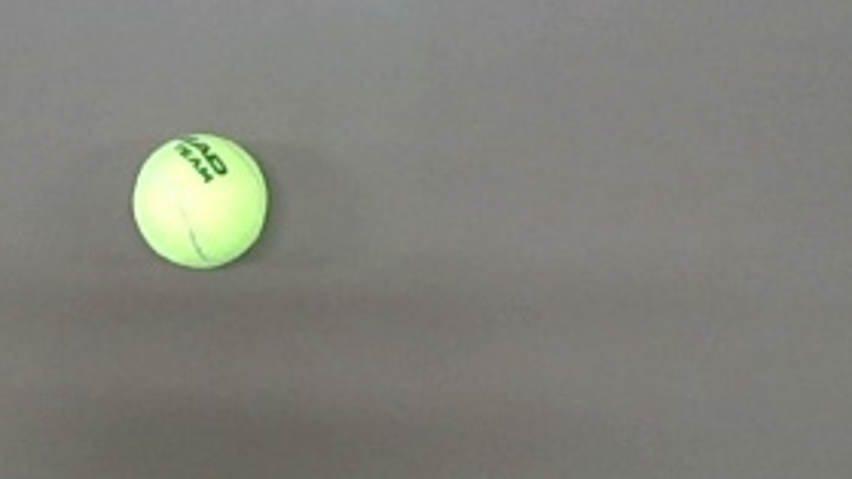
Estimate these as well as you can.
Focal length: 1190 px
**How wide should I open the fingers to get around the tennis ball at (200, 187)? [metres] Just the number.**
0.063

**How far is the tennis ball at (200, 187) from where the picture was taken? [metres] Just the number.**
0.563

